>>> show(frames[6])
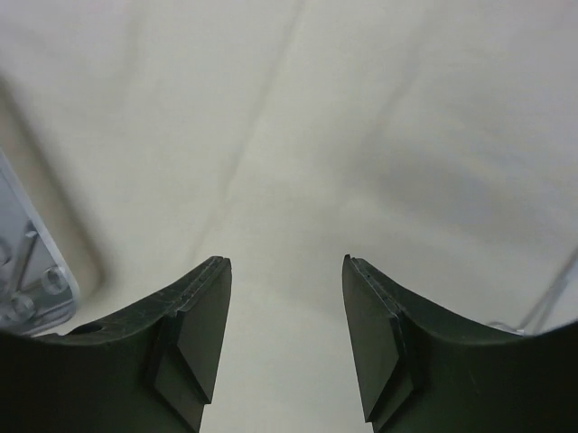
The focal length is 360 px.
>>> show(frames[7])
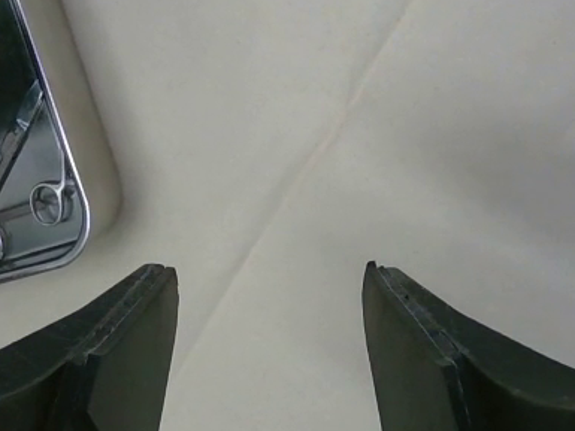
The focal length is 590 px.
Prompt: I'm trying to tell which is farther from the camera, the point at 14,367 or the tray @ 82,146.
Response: The tray @ 82,146.

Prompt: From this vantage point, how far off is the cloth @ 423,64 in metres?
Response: About 0.265 m.

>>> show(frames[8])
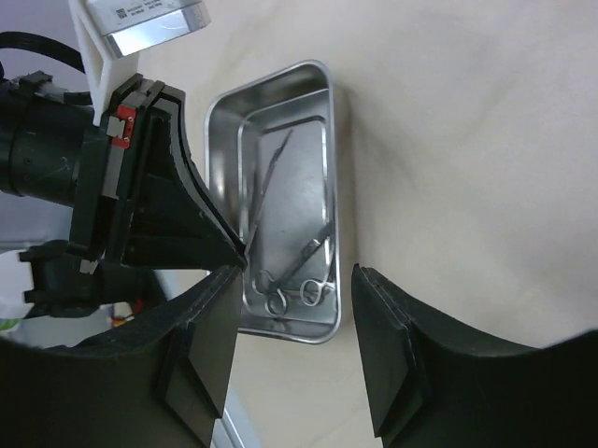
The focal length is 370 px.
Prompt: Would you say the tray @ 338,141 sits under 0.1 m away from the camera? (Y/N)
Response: N.

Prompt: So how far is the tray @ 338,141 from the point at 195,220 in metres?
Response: About 0.169 m.

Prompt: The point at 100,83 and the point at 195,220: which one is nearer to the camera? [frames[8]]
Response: The point at 100,83.

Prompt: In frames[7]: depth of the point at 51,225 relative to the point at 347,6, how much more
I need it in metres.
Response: About 0.068 m.

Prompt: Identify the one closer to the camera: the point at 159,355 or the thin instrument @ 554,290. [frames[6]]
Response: The point at 159,355.

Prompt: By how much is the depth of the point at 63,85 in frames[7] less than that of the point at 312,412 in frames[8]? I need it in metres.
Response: 0.056 m.

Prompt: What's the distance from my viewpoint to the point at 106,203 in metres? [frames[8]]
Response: About 0.191 m.

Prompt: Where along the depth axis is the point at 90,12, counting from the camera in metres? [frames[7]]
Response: About 0.301 m.

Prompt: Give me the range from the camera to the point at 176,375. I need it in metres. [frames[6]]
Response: About 0.082 m.

